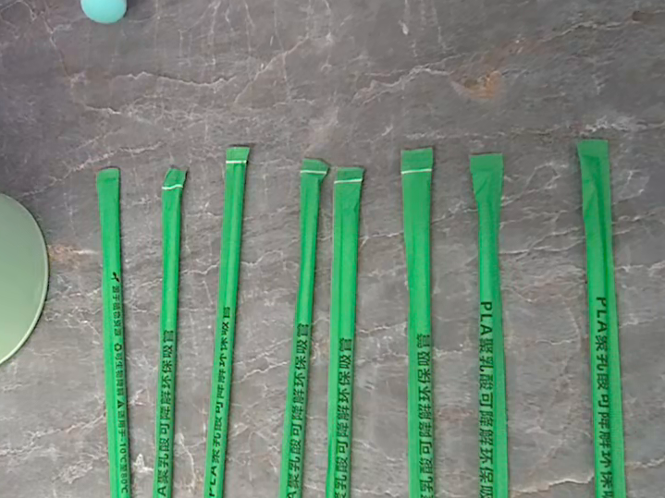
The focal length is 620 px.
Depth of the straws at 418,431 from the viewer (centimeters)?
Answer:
29.7
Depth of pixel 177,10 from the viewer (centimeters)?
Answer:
35.9
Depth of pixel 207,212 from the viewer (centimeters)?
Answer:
33.3
